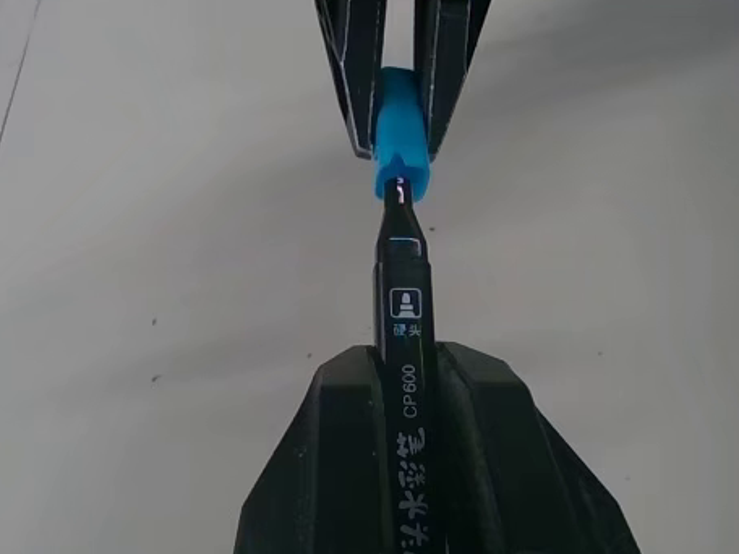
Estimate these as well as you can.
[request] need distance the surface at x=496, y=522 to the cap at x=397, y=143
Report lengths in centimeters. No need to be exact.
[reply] 8 centimeters
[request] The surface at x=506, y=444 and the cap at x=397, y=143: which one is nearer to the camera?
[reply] The surface at x=506, y=444
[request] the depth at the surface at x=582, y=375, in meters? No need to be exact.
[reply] 0.20 meters
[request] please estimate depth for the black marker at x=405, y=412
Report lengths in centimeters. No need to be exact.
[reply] 8 centimeters
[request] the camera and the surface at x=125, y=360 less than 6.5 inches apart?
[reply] No
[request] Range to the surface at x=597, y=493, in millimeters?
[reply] 66 millimeters
